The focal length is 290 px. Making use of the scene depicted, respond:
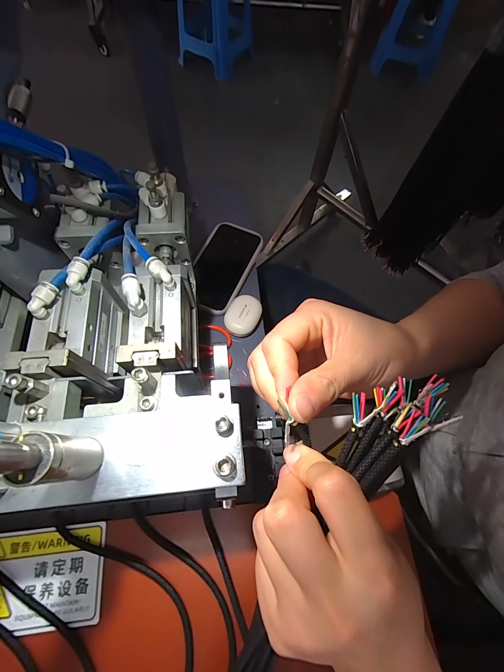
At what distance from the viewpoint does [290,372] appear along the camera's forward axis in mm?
154

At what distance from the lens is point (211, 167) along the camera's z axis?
60.34 inches

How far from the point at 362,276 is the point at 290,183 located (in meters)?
0.787

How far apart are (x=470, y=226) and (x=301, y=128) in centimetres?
102.6

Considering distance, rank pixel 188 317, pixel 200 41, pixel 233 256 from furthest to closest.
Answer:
1. pixel 200 41
2. pixel 233 256
3. pixel 188 317

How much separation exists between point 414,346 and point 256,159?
5.589ft

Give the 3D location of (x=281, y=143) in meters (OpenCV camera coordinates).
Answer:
(0.158, -1.023, 1.555)

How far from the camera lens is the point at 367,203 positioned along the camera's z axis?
986 mm

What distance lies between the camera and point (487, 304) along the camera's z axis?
258 mm

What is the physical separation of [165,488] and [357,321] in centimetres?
14.0

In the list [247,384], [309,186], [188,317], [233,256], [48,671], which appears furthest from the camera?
[309,186]

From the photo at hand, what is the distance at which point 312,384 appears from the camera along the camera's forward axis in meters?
0.150

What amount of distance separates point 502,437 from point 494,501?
41 millimetres

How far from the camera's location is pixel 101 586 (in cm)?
19.0

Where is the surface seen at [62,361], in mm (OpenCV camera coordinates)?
(-124, 17, 192)

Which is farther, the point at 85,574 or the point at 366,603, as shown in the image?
the point at 85,574

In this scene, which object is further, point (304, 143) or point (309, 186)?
point (304, 143)

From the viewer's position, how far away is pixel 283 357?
158mm

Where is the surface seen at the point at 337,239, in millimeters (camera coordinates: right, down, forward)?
(397, -446, 1358)

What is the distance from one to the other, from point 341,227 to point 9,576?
1452 mm

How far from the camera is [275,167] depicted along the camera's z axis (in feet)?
5.470

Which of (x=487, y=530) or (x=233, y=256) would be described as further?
(x=233, y=256)

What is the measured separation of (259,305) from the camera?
400 mm
